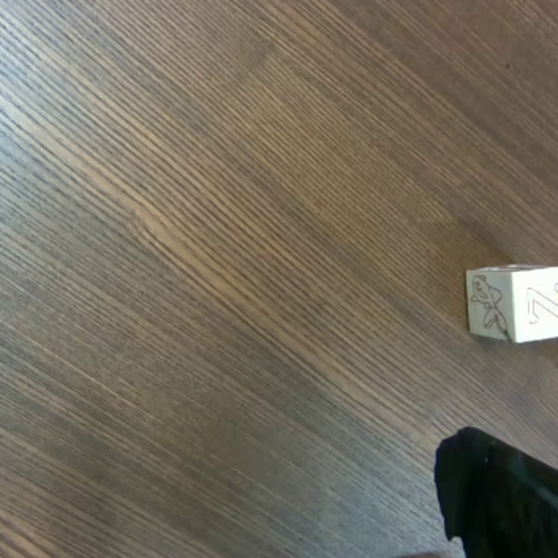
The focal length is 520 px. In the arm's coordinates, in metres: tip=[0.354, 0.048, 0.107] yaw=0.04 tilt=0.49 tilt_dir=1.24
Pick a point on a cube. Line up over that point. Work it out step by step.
Cube: at (520, 294)
Spot straight below the gripper: (146, 354)
Gap right in the picture ≈ 0.152 m
Gap up in the picture ≈ 0.027 m
Picture right, in the arm's axes = (cos(yaw), sin(yaw)) = (cos(0.04), sin(0.04)) = (0.999, 0.040)
Picture up, in the arm's axes = (-sin(yaw), cos(yaw)) = (-0.040, 0.999)
Move = gap right · picture right + gap up · picture up = 0.152 · (0.999, 0.040) + 0.027 · (-0.040, 0.999) = (0.151, 0.033) m
Goal = tip + move = (0.354, 0.048) + (0.151, 0.033) = (0.505, 0.081) m
Distance to move = √(0.151² + 0.033²) = 0.155 m
Lined up before moving (within 0.02 m)? 0.155 ≥ 0.02, so no
